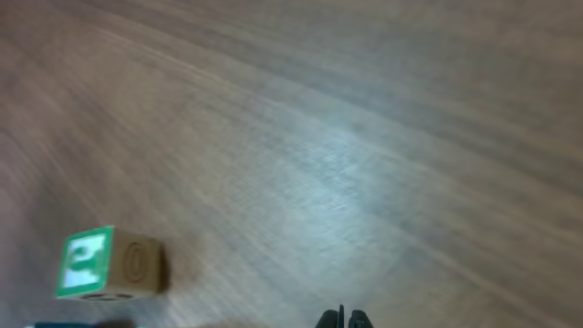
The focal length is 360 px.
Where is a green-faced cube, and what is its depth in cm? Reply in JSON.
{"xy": [107, 263], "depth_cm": 15.7}
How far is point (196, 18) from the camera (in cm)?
24.6
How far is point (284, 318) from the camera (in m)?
0.15
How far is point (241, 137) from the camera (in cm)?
19.6
